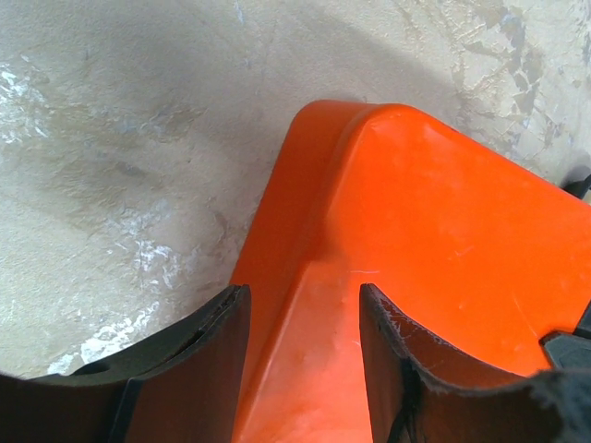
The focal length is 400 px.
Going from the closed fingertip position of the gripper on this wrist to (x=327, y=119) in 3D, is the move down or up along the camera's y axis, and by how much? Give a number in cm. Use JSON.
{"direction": "up", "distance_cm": 7.1}

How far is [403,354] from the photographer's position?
0.080 meters

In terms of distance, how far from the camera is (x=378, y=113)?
0.148 meters

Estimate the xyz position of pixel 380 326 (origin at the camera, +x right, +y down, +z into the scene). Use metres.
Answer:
(0.022, 0.026, 0.099)

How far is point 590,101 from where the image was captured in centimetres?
33.6

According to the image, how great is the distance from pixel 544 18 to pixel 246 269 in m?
0.279

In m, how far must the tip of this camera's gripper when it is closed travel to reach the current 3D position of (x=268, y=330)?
0.025

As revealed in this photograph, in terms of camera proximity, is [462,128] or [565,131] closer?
[462,128]

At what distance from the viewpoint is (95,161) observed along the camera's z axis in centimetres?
16.7

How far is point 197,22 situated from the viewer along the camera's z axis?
0.558 feet

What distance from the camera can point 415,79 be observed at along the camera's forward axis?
23.4 centimetres

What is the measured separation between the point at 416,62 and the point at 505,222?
0.111m

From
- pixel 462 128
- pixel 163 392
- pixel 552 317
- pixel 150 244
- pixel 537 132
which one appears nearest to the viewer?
pixel 163 392

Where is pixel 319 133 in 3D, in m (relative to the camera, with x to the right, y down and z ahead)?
(0.010, -0.038, 0.172)

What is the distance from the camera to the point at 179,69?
0.172 m

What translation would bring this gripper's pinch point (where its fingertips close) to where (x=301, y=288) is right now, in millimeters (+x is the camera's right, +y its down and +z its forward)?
(-1, 0, 8)

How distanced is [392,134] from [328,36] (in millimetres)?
81

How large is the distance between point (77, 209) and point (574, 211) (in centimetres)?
23.6

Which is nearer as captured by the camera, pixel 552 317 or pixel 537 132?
pixel 552 317

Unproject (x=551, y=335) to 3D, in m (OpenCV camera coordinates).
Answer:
(0.149, 0.066, 0.218)

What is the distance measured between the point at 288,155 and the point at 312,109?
2.5 centimetres

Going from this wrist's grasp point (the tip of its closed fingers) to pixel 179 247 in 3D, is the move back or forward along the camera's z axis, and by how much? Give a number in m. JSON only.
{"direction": "forward", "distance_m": 0.046}

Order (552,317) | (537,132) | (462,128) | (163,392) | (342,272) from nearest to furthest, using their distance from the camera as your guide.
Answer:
(163,392) < (342,272) < (552,317) < (462,128) < (537,132)

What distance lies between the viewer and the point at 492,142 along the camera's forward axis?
0.285 metres

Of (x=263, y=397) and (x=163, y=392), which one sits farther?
(x=263, y=397)

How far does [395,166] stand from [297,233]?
0.047 m

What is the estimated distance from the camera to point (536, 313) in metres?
0.210
